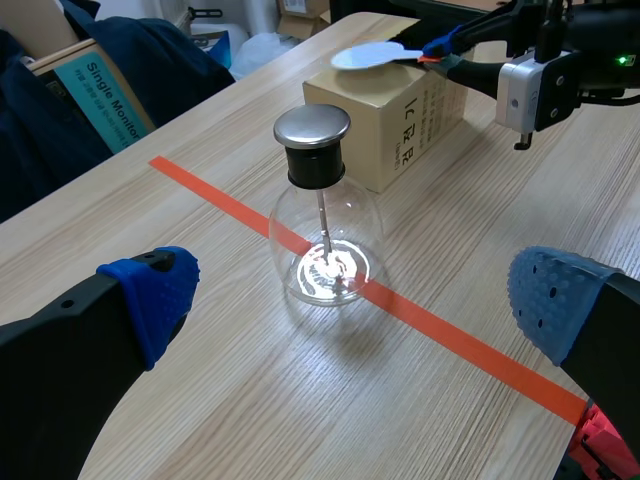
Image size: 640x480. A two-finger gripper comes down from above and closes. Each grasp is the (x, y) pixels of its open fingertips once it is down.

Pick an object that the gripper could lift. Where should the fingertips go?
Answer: [[267, 179], [371, 158]]

